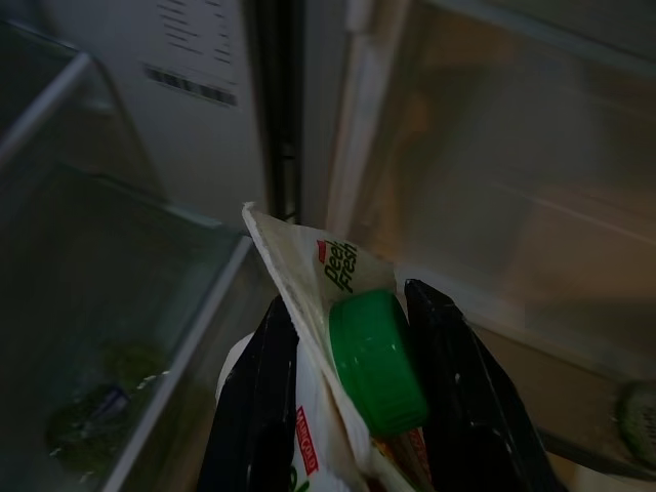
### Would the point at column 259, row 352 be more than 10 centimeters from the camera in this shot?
No

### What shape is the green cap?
It is a short cylinder with a round top.

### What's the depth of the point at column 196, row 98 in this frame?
Its depth is about 34.9 centimeters.

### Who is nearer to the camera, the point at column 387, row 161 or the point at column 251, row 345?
The point at column 251, row 345, by the look of it.

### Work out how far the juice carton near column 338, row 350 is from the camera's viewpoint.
Looks like 7.3 centimeters.

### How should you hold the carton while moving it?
Upright, with a gentle but firm grip.

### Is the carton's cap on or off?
The cap is on.

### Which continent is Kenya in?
Kenya is in Africa.

